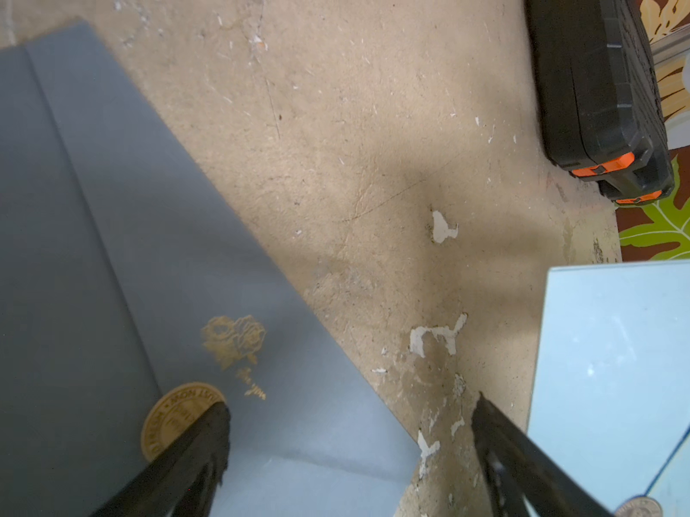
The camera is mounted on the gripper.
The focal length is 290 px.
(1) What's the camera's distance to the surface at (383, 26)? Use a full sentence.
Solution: The surface at (383, 26) lies at roughly 182 millimeters from the camera.
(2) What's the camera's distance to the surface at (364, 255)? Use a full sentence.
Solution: The surface at (364, 255) lies at roughly 153 millimeters from the camera.
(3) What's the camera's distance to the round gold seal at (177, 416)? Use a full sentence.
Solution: The round gold seal at (177, 416) lies at roughly 99 millimeters from the camera.
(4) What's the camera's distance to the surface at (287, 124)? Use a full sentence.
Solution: The surface at (287, 124) lies at roughly 134 millimeters from the camera.
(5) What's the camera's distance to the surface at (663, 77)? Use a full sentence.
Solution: The surface at (663, 77) lies at roughly 531 millimeters from the camera.
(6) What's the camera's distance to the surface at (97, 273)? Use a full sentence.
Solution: The surface at (97, 273) lies at roughly 91 millimeters from the camera.
